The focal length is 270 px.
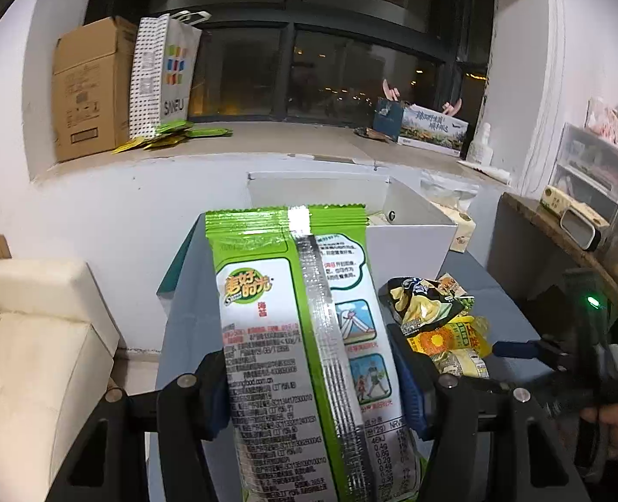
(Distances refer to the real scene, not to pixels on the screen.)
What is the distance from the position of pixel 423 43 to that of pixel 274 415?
4.139 feet

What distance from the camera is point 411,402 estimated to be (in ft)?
0.233

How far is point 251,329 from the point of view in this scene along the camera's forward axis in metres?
0.088

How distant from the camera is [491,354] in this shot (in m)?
0.288

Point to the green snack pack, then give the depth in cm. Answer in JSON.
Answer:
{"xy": [297, 348], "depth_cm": 8.6}

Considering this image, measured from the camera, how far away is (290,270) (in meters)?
0.099

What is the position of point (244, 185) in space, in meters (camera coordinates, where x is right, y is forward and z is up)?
(-0.133, 0.528, 0.136)

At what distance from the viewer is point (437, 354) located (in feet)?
0.891

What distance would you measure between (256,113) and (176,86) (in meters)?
0.346

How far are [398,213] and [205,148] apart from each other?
1.393 feet

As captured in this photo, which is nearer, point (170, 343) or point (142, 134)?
point (170, 343)

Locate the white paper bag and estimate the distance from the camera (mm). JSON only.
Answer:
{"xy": [168, 68], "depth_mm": 573}

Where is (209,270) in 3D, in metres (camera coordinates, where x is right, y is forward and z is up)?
(-0.150, 0.382, -0.029)

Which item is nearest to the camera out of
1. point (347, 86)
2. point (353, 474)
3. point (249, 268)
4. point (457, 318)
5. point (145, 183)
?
point (353, 474)

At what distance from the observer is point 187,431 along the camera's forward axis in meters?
0.052

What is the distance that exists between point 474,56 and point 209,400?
1.343 meters

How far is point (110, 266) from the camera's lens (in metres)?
0.565

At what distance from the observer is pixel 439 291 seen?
31.8 cm

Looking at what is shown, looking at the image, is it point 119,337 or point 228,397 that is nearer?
point 228,397
